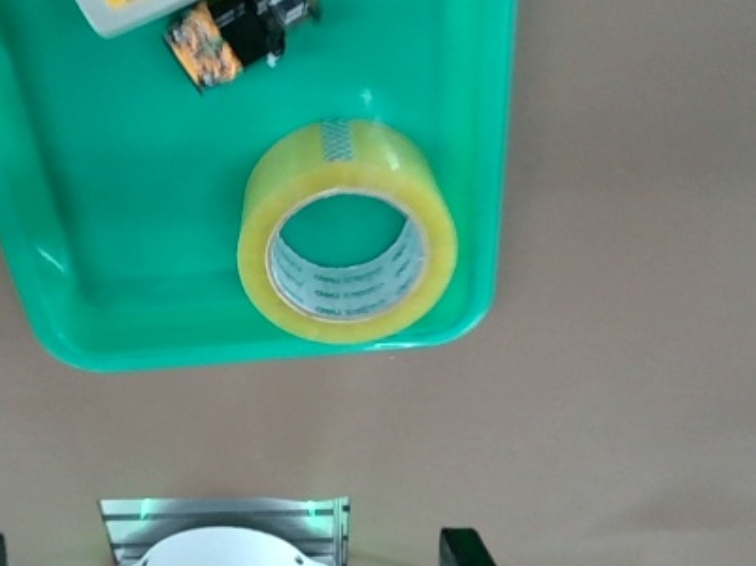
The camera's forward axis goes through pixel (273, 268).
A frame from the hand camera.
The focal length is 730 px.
(1) How many meters is the tape from the camera along each axis? The axes are x right, y up, z backward; give signed x, y, z.
Solution: (0.049, -0.019, -0.402)
